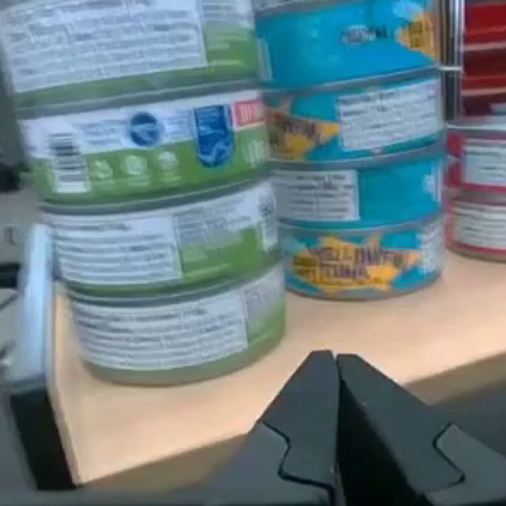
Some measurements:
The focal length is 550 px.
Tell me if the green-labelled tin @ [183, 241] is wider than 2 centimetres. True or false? true
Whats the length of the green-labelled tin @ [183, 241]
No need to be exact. 8 centimetres
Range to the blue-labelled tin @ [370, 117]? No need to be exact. 22 centimetres
